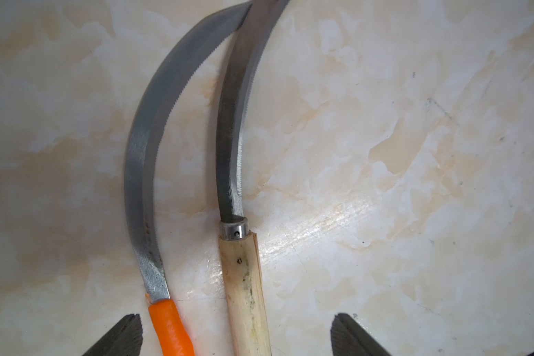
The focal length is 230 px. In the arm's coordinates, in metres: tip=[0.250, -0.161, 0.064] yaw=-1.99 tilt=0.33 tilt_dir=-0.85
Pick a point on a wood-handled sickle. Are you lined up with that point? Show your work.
Wood-handled sickle: at (239, 250)
Where the gripper would land: (224, 282)
Gap right in the picture ≈ 0.008 m
Gap up in the picture ≈ 0.019 m
Picture right, in the arm's axes = (cos(yaw), sin(yaw)) = (cos(-1.99), sin(-1.99)) = (-0.407, -0.913)
Picture up, in the arm's axes = (-sin(yaw), cos(yaw)) = (0.913, -0.407)
Move = gap right * picture right + gap up * picture up = 0.008 * (-0.407, -0.913) + 0.019 * (0.913, -0.407) = (0.014, -0.015) m
New position = tip + move = (0.250, -0.161) + (0.014, -0.015) = (0.264, -0.176) m
Distance to move = sqrt(0.014^2 + (-0.015)^2) = 0.021 m
Lined up (within 0.02 m)? 0.021 >= 0.02, so no
